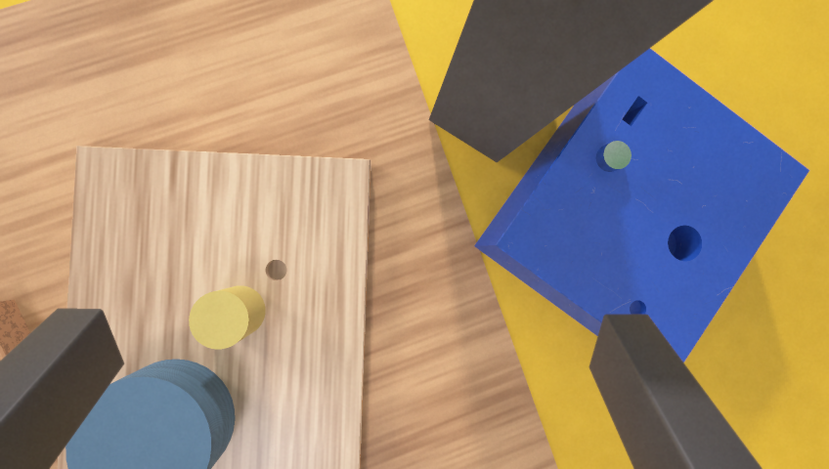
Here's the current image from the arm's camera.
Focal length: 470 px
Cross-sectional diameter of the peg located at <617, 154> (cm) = 1
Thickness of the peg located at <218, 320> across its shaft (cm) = 2
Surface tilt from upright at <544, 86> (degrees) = 0
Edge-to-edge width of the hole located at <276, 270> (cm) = 1
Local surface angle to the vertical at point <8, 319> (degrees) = 0
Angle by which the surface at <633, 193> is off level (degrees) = 0
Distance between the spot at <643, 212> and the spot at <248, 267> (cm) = 17
